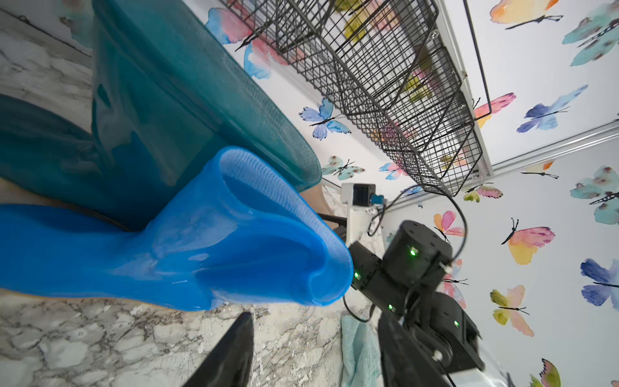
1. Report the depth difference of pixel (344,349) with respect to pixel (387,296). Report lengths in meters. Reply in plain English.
Pixel (344,349) sits 0.252m further back.
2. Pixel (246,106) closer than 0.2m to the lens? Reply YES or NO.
YES.
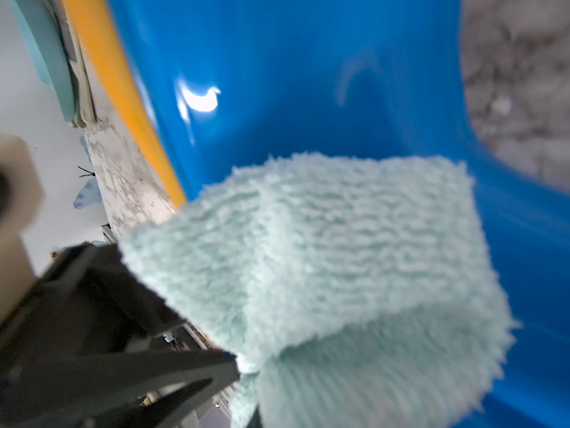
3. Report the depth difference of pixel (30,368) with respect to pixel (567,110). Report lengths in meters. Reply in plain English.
Pixel (30,368) sits 0.022m further back.
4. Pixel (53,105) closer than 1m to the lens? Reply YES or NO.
YES.
